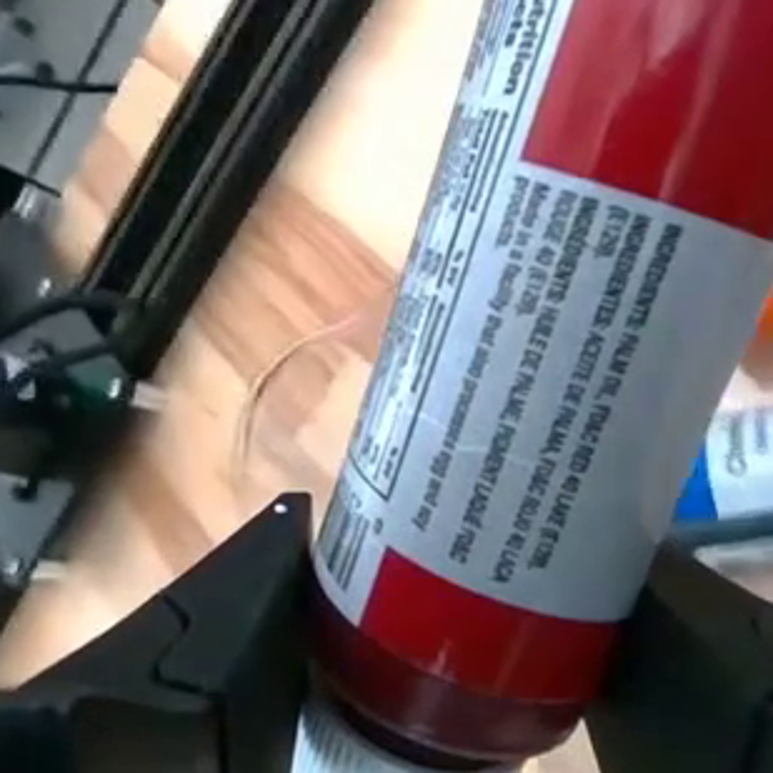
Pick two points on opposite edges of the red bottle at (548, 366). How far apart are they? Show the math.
Physical span: about 3.2 cm
Opposite edges: (395, 299), (704, 436)
Span in the image = sqrt((704 - 395)^2 + (436 - 299)^2) = 338 px
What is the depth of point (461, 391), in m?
0.074
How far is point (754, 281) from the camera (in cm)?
7.0
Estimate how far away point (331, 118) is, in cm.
35.6
